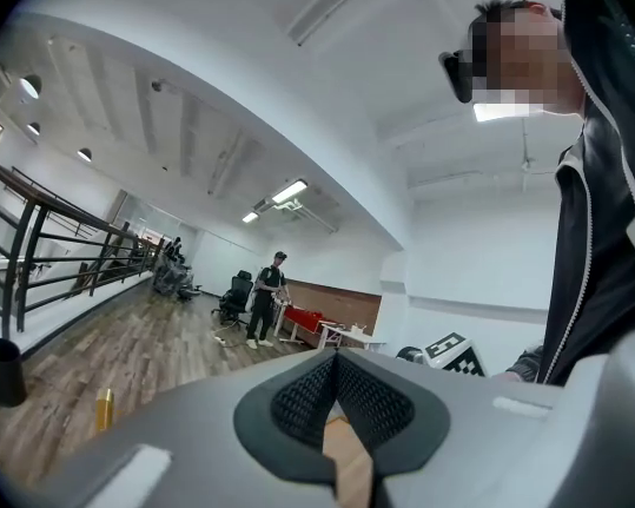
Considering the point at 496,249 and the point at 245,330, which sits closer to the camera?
the point at 496,249

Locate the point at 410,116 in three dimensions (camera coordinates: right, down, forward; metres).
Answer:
(1.125, -1.754, 1.731)

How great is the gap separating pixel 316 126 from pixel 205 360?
106.88 inches

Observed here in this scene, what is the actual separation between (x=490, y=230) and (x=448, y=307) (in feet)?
3.861

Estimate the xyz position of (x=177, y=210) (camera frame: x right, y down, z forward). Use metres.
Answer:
(-4.690, -1.478, 5.089)

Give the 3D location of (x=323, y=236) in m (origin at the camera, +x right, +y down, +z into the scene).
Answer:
(0.150, -0.463, 4.580)

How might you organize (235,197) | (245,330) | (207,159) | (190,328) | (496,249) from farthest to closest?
(235,197) > (207,159) > (245,330) > (190,328) > (496,249)

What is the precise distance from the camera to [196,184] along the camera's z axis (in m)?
5.349

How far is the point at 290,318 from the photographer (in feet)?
11.053

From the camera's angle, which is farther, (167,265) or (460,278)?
(167,265)

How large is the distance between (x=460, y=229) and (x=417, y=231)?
651mm

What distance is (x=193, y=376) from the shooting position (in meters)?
1.281

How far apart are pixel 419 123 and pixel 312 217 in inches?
106.73

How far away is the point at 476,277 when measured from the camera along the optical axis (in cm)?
168.0

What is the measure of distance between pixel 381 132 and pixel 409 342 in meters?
2.924

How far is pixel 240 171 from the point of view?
412.9 centimetres

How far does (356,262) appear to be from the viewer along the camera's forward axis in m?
3.441

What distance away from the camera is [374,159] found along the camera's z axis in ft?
6.572

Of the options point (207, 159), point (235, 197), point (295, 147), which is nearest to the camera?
point (295, 147)

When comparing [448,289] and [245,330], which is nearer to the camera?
[448,289]

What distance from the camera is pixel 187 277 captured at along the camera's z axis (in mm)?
3884

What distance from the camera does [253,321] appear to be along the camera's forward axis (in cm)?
281.4

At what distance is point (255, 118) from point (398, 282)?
2.467m
